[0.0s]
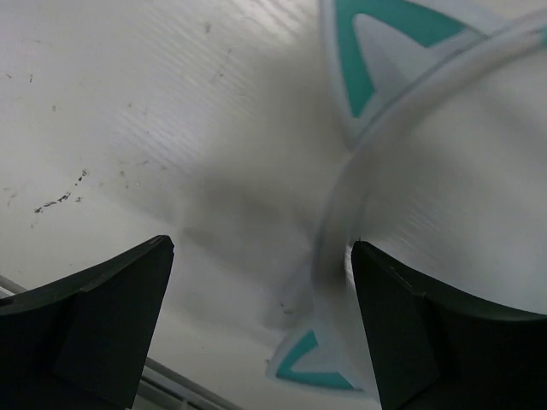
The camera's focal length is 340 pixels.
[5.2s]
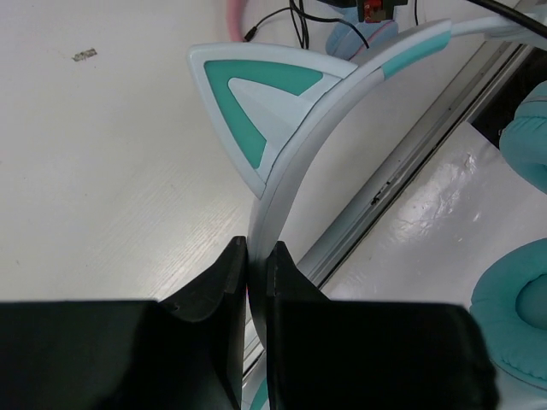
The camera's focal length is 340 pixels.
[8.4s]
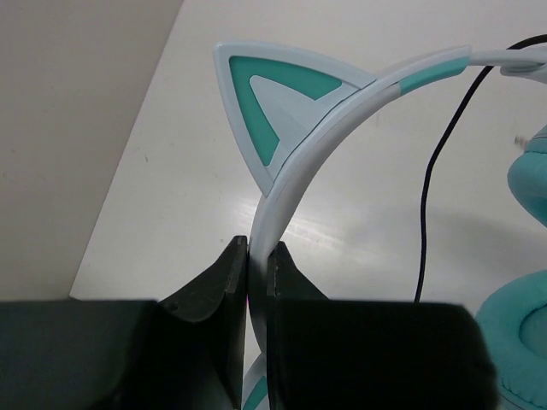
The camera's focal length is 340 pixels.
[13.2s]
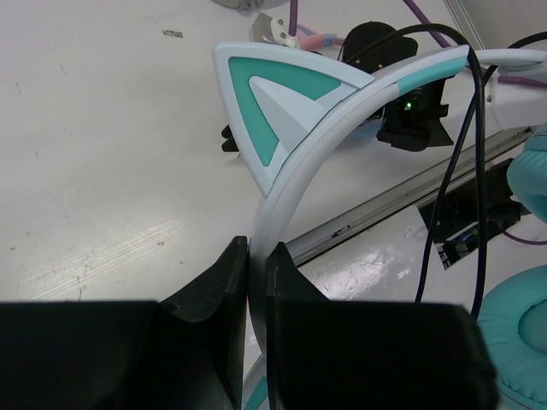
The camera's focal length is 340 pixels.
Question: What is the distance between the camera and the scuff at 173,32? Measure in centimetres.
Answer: About 53.7 centimeters.

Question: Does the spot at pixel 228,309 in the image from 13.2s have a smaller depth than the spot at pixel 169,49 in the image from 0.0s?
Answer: Yes.

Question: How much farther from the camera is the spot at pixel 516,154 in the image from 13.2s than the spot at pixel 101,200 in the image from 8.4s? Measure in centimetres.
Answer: 15.2 centimeters.

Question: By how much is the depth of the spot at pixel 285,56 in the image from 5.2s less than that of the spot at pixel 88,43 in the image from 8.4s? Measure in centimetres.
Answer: 33.2 centimeters.

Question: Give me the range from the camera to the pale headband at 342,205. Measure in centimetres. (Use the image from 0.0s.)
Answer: About 15.2 centimeters.

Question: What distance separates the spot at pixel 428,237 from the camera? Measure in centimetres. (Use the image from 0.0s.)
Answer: About 15.4 centimeters.

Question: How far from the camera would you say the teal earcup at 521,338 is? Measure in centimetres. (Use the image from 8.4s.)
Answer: About 15.6 centimeters.

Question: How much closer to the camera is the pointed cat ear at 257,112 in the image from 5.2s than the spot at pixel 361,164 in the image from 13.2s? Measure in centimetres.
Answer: 47.9 centimeters.

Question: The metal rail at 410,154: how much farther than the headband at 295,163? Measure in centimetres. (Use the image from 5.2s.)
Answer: About 32.7 centimeters.

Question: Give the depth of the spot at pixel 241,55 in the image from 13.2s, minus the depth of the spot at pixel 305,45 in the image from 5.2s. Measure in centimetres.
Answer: -33.1 centimeters.

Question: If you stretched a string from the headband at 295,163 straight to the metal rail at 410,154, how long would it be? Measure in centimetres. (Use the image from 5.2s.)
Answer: About 37.4 centimeters.

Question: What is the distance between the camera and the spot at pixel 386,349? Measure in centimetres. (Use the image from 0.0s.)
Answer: About 10.5 centimeters.

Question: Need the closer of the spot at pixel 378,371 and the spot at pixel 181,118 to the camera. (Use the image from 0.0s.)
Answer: The spot at pixel 378,371.

